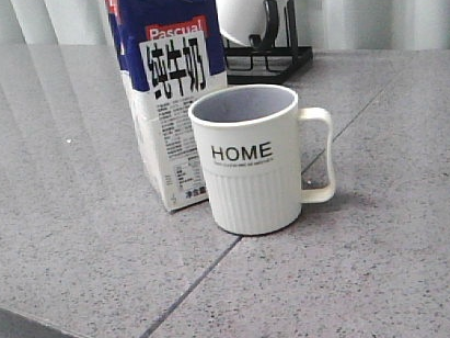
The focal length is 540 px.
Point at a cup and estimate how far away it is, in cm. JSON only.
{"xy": [245, 124], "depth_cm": 36.5}
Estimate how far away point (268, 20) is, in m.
0.643
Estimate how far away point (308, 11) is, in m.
0.822
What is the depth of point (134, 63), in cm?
39.8
